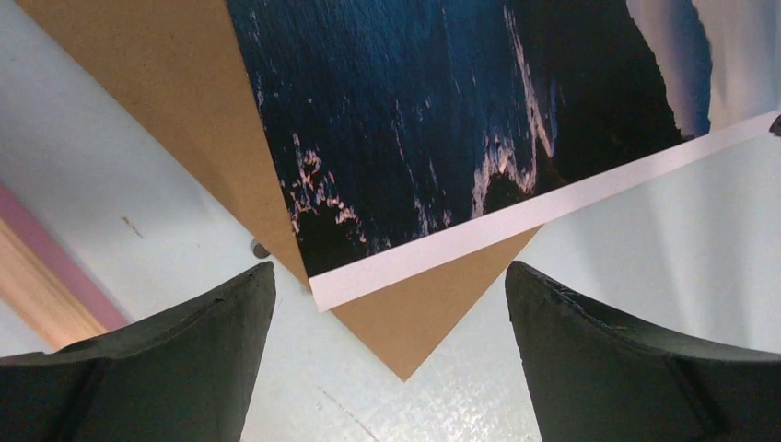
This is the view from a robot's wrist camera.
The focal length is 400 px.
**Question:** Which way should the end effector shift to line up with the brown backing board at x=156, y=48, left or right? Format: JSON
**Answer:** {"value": "left"}

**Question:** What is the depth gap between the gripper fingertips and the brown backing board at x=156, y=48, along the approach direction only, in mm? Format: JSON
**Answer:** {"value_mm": 61}

